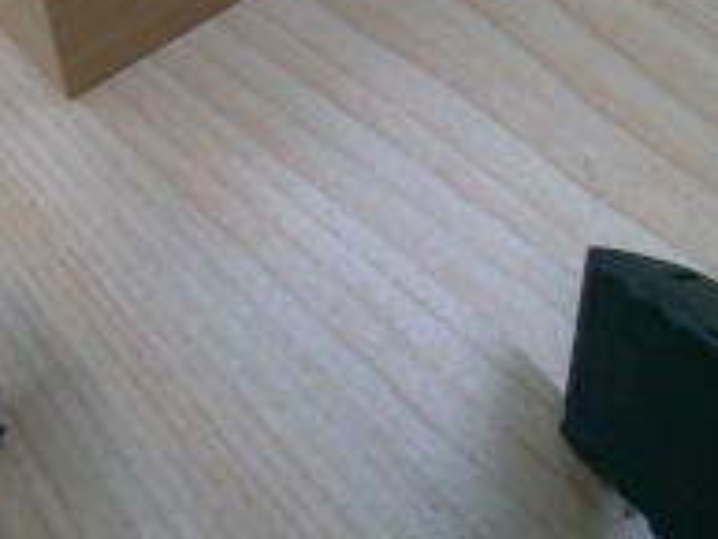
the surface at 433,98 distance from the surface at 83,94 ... 5.5 cm
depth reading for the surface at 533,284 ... 11.8 cm
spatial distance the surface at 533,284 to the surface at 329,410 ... 3.4 cm
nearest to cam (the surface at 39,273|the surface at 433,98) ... the surface at 39,273
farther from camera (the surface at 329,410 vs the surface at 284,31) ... the surface at 284,31
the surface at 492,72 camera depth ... 13.5 cm
